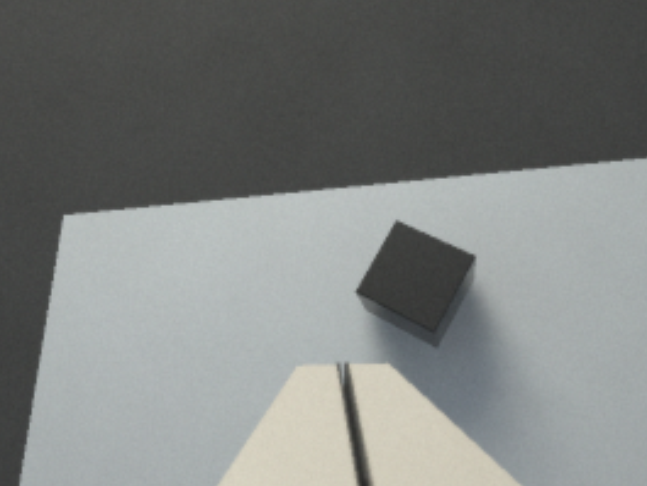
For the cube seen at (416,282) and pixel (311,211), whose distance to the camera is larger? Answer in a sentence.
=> Of the cube seen at (416,282) and pixel (311,211), the one farther from the camera is pixel (311,211).
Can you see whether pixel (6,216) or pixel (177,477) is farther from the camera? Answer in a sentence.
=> Between pixel (177,477) and pixel (6,216), the one that lies farther from the camera is pixel (6,216).
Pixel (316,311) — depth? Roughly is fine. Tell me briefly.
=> Along the camera's viewing axis, pixel (316,311) is 281 mm out.
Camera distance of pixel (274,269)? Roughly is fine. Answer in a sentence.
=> As far as I can tell, pixel (274,269) is 293 mm from the camera.
